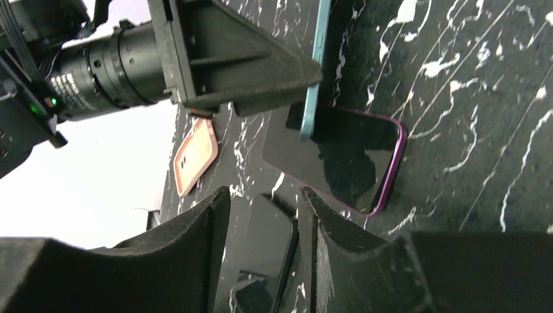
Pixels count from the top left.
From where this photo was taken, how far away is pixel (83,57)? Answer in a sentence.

The estimated depth of pixel (83,57) from the camera is 196 millimetres.

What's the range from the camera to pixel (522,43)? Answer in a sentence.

Pixel (522,43) sits 143 millimetres from the camera.

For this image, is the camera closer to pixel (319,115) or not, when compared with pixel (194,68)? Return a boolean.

False

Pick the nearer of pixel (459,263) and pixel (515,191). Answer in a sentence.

Of pixel (515,191) and pixel (459,263), the one nearer the lens is pixel (459,263).

